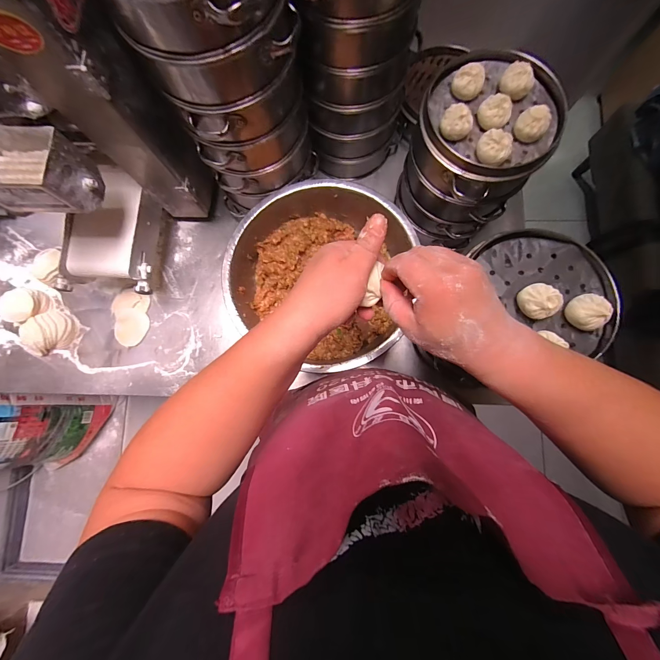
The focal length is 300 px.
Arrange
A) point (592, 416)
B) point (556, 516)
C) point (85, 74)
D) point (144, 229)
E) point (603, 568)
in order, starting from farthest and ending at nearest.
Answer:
point (144, 229)
point (85, 74)
point (592, 416)
point (556, 516)
point (603, 568)

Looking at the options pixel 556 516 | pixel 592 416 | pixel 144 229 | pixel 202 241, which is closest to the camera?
pixel 556 516

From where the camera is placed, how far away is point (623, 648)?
5.43 inches

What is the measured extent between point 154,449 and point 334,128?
23.85 inches

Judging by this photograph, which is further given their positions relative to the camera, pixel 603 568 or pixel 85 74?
pixel 85 74

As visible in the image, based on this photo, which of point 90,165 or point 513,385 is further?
point 90,165

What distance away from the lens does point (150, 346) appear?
648 mm

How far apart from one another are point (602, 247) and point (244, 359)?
1694mm

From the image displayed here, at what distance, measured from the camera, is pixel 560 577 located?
0.536ft

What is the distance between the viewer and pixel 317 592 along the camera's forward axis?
15.8cm

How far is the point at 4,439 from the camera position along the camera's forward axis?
1052 millimetres

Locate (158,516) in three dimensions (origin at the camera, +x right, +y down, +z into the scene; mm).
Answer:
(-133, 145, 236)

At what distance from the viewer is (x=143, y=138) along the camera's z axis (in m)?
0.45

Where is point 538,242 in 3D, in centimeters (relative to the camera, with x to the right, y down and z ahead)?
(27.5, -11.5, 40.1)

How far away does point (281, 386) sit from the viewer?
0.28 metres

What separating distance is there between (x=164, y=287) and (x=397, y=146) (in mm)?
616

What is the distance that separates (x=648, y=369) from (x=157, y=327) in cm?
169.1

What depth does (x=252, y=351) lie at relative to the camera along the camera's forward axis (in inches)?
10.09

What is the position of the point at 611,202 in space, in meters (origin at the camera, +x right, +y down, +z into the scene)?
(1.201, -0.546, 1.301)

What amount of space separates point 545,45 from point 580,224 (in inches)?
49.80

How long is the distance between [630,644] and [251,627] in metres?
0.17

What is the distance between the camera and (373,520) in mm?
193
